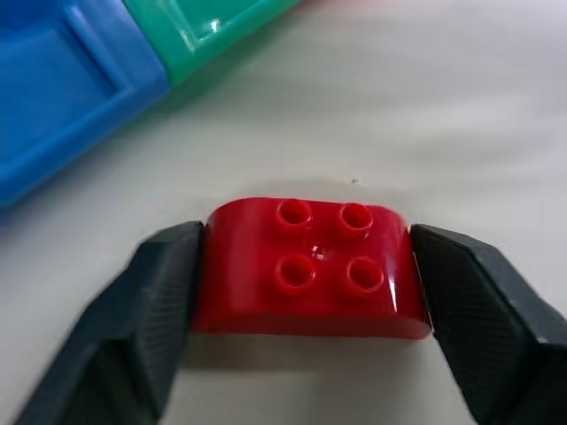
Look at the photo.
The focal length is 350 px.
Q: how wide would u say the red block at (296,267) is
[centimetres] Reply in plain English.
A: Roughly 3.5 centimetres.
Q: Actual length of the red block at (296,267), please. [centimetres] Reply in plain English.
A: 5.5 centimetres end to end.
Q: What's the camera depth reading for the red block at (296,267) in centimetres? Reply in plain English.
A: Depth: 8.2 centimetres.
